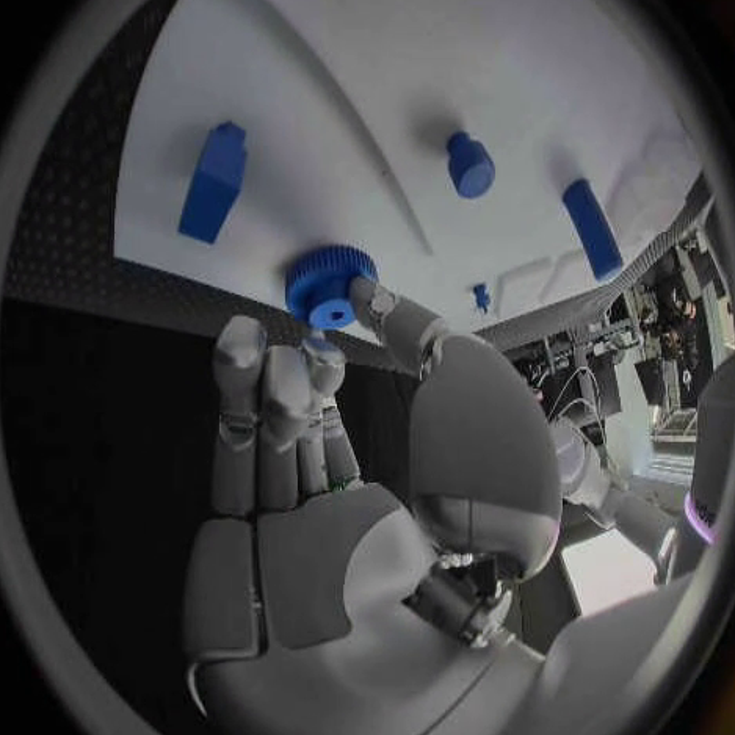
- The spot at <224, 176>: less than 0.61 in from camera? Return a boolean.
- false
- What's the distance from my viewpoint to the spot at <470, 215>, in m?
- about 0.086 m
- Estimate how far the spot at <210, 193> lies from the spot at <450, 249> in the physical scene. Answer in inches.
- about 4.4 in
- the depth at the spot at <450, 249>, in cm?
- about 10.8 cm
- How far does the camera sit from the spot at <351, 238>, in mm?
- about 105 mm
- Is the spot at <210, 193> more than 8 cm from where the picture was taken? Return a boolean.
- false
